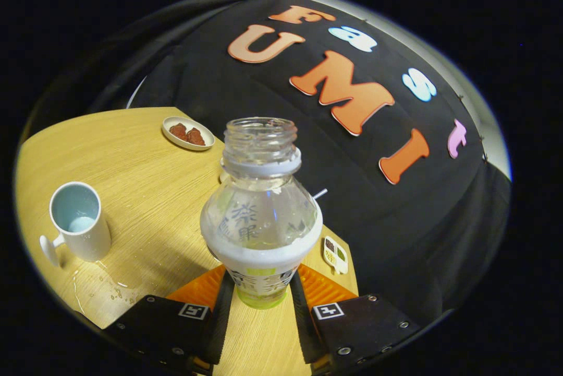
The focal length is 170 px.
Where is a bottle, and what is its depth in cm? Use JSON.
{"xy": [261, 221], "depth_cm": 7.3}
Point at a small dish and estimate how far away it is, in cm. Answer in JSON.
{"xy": [171, 120], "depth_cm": 51.0}
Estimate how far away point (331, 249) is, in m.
0.545
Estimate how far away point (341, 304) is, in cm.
7.0
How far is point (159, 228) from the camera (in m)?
0.269
